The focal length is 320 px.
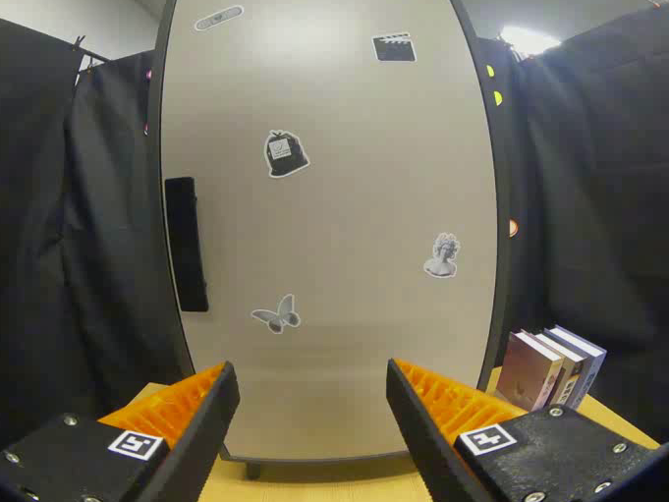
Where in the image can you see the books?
(552, 366)

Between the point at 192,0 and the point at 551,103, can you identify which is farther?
the point at 551,103

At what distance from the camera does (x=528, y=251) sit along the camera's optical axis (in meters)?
0.93

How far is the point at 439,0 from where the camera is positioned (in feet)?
0.71

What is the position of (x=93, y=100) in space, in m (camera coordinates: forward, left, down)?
(0.784, 0.854, -0.599)

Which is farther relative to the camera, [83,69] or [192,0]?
[83,69]

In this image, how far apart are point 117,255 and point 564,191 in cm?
138.7

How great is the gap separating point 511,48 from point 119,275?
1.65m

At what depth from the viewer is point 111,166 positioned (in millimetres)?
802

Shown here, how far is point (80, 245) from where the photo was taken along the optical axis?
0.74 metres

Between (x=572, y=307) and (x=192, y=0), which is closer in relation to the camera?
(x=192, y=0)

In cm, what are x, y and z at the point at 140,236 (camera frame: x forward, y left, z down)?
(81.5, 56.0, -4.0)

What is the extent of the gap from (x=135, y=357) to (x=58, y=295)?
31.1 cm

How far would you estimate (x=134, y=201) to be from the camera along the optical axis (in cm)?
81.9

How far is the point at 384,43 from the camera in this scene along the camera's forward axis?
8.97 inches

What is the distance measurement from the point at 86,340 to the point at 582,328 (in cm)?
150.8

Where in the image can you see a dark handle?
(186, 244)

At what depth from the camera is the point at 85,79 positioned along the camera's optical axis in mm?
773

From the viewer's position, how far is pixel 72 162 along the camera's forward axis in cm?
74.9

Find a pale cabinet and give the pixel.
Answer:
(326, 205)
